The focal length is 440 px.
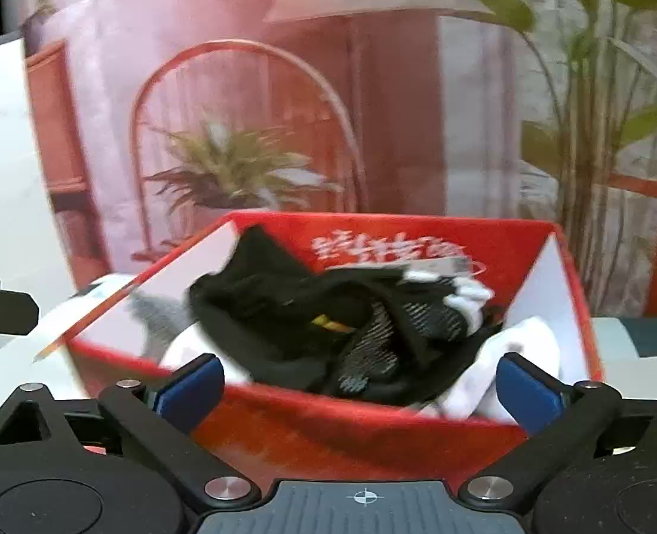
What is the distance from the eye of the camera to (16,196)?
953 millimetres

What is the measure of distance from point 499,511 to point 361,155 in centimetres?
54.1

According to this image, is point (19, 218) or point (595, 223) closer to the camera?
point (595, 223)

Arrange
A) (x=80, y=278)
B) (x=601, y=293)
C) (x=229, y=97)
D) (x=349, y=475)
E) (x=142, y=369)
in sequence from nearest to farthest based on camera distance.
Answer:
(x=349, y=475) → (x=142, y=369) → (x=601, y=293) → (x=229, y=97) → (x=80, y=278)

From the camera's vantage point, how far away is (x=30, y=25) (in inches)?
26.96

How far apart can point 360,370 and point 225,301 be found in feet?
0.31

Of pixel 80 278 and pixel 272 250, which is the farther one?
pixel 80 278

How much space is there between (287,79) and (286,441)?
0.48 metres

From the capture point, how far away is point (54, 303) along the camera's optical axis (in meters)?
1.08

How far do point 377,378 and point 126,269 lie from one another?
2.385 feet

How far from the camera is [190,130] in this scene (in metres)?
0.64

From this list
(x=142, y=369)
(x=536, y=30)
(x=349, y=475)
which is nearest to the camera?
(x=349, y=475)

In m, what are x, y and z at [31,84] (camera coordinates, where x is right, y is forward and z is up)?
(-0.649, 0.742, 0.380)

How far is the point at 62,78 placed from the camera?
2.296ft

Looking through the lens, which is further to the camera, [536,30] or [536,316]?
[536,30]

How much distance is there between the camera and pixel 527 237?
13.19 inches

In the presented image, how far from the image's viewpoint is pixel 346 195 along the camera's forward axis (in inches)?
23.53

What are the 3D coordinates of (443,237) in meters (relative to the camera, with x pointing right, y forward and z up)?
(0.095, 0.361, 0.024)

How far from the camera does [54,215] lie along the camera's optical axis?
87.2 centimetres

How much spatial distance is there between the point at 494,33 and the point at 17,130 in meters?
1.11

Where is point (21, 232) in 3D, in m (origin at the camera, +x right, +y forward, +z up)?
(-0.825, 0.985, 0.081)

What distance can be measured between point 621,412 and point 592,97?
470 millimetres

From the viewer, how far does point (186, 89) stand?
2.012ft
